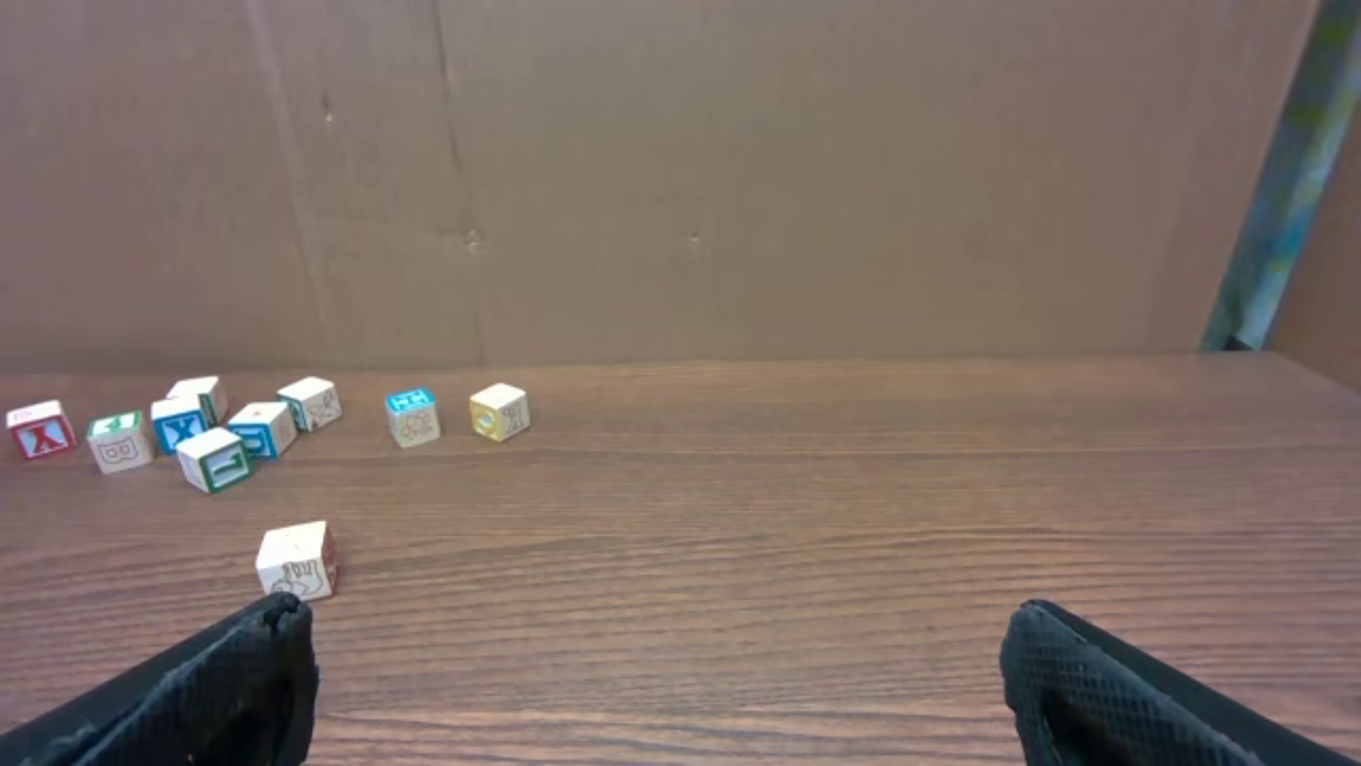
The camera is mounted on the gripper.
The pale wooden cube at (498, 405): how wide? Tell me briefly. 1.6 inches or so.
